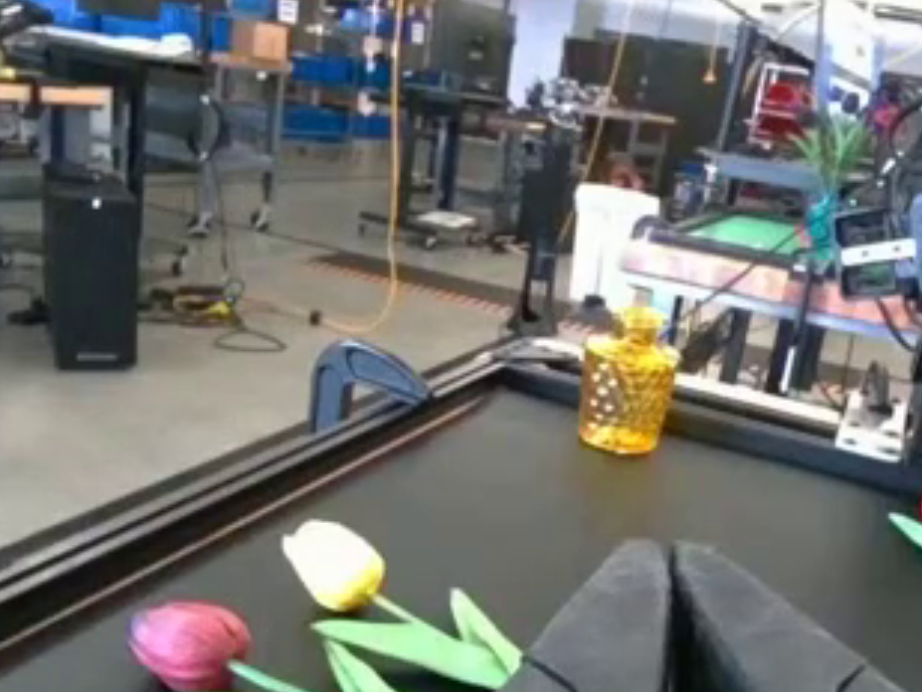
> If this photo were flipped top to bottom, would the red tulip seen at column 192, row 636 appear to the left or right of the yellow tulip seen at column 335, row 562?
left
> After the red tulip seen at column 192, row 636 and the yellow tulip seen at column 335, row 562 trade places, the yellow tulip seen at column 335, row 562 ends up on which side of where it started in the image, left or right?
left
